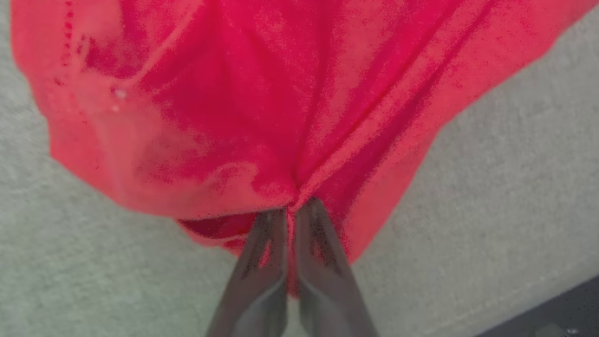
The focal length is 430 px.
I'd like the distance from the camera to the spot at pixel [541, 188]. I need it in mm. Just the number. 157
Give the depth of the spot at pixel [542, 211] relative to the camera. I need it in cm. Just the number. 15.8
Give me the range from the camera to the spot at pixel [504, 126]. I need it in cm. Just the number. 15.3
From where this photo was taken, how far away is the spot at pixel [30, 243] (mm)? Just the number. 120
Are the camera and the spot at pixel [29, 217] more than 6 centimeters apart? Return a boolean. True
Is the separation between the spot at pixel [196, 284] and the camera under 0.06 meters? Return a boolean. False
